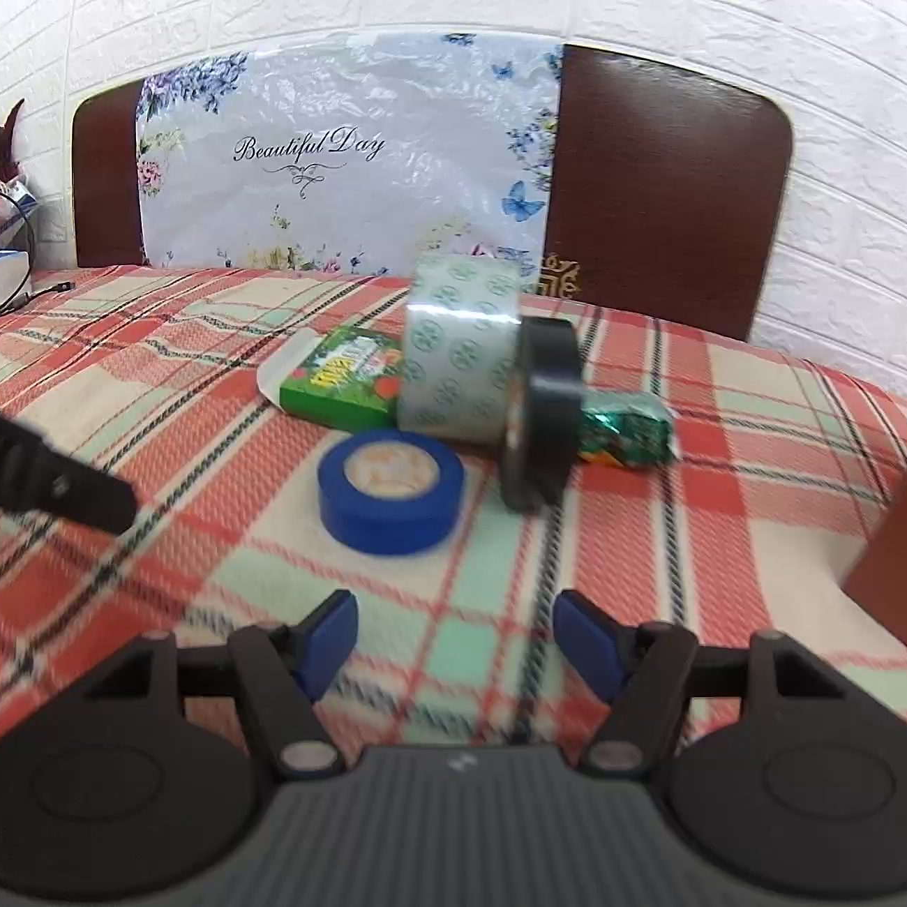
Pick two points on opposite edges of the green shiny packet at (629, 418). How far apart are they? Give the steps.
True size: about 3.5 cm
Edges: (625, 467), (632, 392)
Size in pixels = sqrt((632 - 625)^2 + (467 - 392)^2) = 75 px
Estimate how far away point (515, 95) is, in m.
0.348
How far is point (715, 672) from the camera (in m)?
0.083
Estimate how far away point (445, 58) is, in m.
0.339
